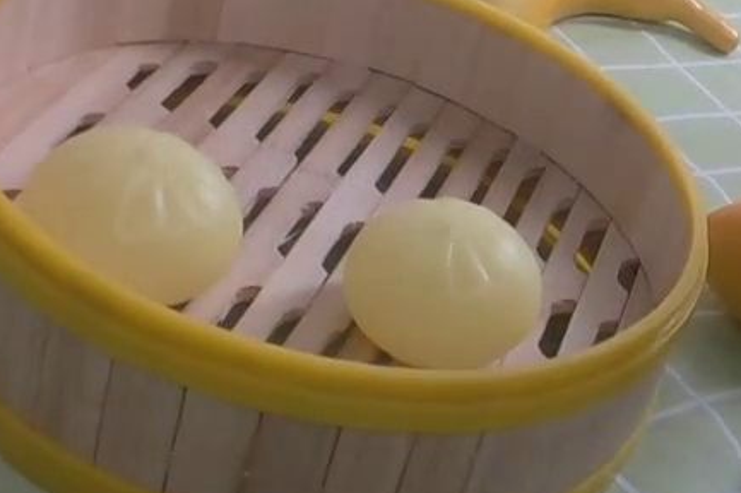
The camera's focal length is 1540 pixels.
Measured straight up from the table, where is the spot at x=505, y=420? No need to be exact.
approximately 5 cm
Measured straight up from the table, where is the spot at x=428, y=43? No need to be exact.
approximately 5 cm
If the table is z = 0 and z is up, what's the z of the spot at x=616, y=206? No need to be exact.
approximately 4 cm
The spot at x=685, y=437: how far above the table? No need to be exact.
approximately 0 cm
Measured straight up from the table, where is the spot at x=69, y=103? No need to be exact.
approximately 3 cm
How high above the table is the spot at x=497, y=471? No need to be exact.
approximately 4 cm
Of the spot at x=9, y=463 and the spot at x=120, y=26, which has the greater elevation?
the spot at x=120, y=26
